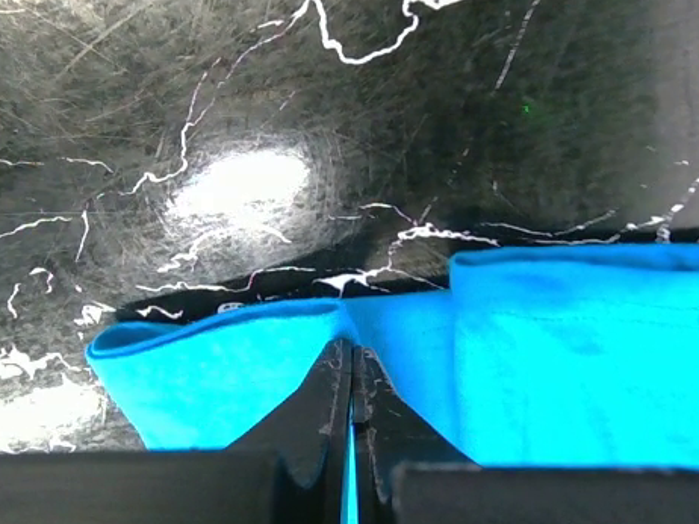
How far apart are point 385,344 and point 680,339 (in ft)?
0.28

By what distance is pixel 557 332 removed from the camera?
0.17 meters

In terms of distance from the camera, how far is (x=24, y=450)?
0.21 metres

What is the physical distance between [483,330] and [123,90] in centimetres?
11.5

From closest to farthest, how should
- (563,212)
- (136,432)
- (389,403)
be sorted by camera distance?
(389,403), (563,212), (136,432)

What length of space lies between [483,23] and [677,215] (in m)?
0.07

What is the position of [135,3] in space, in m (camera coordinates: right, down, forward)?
(-0.050, -0.060, 0.139)

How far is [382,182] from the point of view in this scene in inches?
6.14

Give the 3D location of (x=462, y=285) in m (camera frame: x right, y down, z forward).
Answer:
(0.031, 0.007, 0.162)

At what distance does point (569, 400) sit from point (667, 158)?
0.08 m

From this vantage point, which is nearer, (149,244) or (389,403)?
(389,403)

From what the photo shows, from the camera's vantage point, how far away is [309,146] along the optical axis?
0.15m

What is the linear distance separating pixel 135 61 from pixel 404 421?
10.9 centimetres

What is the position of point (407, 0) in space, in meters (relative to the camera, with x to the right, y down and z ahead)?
(0.013, -0.059, 0.136)

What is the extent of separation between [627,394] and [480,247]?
0.221ft

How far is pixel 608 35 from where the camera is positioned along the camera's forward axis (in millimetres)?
136

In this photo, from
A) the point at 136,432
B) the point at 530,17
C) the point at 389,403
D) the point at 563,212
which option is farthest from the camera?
the point at 136,432

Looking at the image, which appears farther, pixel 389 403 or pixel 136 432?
pixel 136 432

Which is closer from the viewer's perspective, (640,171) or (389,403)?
(389,403)

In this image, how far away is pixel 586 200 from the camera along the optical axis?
155mm

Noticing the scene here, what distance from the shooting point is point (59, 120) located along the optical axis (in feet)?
0.50

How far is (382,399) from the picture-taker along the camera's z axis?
0.345 feet

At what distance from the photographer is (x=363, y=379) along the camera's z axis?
11.8 centimetres
